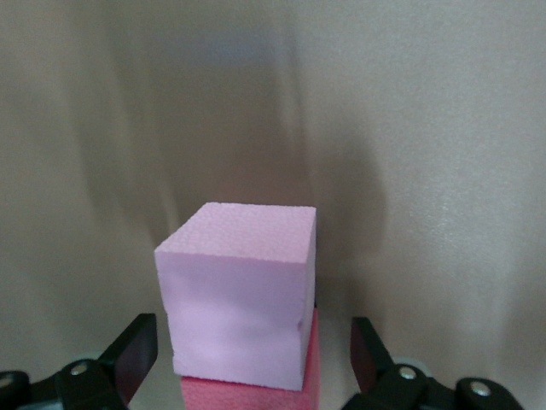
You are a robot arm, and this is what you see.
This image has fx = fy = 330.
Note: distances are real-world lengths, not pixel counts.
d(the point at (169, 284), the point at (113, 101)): 0.104 metres
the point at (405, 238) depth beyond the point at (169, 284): 0.039 metres
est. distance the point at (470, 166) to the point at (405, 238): 0.045 metres
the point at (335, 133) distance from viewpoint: 0.157 metres
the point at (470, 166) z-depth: 0.152 metres
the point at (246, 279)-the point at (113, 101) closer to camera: the point at (246, 279)
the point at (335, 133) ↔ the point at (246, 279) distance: 0.081 metres
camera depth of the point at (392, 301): 0.182 metres
